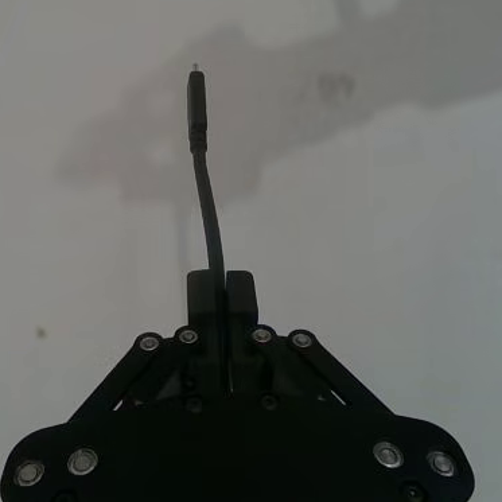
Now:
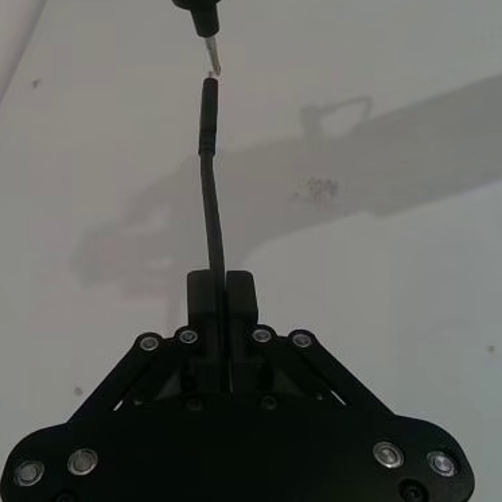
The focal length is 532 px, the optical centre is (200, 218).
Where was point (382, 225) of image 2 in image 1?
[412, 131]
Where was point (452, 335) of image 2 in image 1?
[500, 268]
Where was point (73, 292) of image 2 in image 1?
[36, 217]
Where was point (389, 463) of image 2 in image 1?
on the gripper
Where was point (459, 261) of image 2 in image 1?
out of view
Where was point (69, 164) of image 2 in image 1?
[32, 66]
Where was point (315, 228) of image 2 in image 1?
[327, 135]
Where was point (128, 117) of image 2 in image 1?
[101, 8]
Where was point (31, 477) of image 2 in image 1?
on the gripper
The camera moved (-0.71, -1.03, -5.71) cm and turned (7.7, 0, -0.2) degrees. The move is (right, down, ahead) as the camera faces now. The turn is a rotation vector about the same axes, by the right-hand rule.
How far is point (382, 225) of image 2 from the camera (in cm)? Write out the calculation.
In image 1: (412, 131)
Lens distortion: small
Corrected for the turn = (412, 131) rotated by (-7.7, 0, 0.2) degrees = (409, 204)
Shift in x = 409 − 382 = 27 px
Pixels from centre = 409 − 200 = 209 px
Depth = (focal length × move right − pixels from centre × move ahead) ÷ shift = (532 × (-0.71) − 209 × (-5.71)) ÷ 27 = (-377.72 − (-1193.39)) ÷ 27 = 815.67 ÷ 27 = 30.2 cm
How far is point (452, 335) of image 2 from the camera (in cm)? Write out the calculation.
In image 1: (500, 268)
Lens distortion: small
Corrected for the turn = (500, 268) rotated by (-7.7, 0, 0.2) degrees = (506, 343)
Shift in x = 506 − 452 = 54 px
Pixels from centre = 506 − 200 = 306 px
Depth = (focal length × move right − pixels from centre × move ahead) ÷ shift = (532 × (-0.71) − 306 × (-5.71)) ÷ 54 = (-377.72 − (-1747.26)) ÷ 54 = 1369.54 ÷ 54 = 25.4 cm
